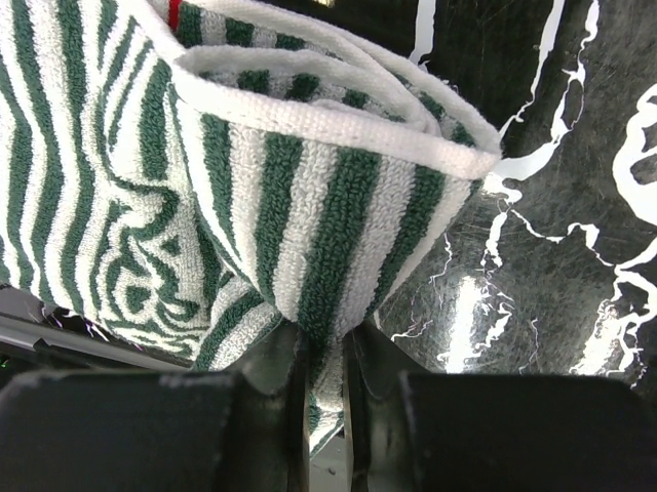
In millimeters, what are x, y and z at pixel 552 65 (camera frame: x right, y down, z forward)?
(65, -55, 117)

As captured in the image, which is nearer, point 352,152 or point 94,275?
point 352,152

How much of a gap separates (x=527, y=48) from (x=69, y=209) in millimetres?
197

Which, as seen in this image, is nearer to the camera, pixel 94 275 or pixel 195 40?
pixel 195 40

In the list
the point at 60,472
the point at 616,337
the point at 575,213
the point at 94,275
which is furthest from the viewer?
the point at 94,275

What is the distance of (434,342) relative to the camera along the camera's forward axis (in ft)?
0.67

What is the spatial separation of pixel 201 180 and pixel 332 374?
2.63 inches

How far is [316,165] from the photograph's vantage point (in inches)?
3.29

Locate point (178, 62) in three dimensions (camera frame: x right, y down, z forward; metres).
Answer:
(-0.034, -0.041, 0.087)

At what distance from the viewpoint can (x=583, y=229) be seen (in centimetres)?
14.4

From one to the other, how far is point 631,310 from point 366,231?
13.2cm

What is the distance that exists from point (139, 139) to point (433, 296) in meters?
0.14

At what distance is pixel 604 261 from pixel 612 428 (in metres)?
0.14

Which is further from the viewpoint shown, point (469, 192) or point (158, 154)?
point (158, 154)

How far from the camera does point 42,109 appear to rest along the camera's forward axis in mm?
160

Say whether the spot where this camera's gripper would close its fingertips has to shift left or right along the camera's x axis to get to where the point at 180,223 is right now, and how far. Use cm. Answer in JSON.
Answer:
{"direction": "left", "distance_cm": 5.5}

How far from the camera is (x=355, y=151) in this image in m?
0.08

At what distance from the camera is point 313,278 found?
0.10 meters

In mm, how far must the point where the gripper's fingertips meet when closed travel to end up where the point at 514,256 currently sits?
77

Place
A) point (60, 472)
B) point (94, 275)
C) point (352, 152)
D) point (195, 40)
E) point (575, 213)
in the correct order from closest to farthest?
1. point (60, 472)
2. point (352, 152)
3. point (195, 40)
4. point (575, 213)
5. point (94, 275)

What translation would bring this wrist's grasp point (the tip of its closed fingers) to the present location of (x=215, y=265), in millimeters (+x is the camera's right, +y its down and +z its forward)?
(-48, -13, 20)

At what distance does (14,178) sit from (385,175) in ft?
0.61

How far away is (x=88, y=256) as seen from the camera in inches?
7.61

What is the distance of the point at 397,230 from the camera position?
0.09 meters

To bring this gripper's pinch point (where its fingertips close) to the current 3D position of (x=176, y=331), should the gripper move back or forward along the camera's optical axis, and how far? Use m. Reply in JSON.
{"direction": "forward", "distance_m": 0.046}

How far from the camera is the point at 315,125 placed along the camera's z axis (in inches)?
3.13

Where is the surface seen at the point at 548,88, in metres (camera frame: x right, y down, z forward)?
(0.066, -0.049, 0.121)
